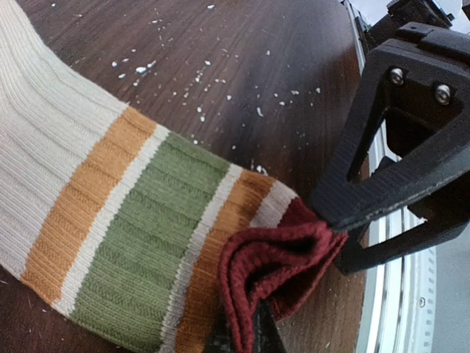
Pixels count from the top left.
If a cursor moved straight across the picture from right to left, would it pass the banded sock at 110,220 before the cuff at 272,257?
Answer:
No.
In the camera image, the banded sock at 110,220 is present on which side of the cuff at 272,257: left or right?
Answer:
Left.
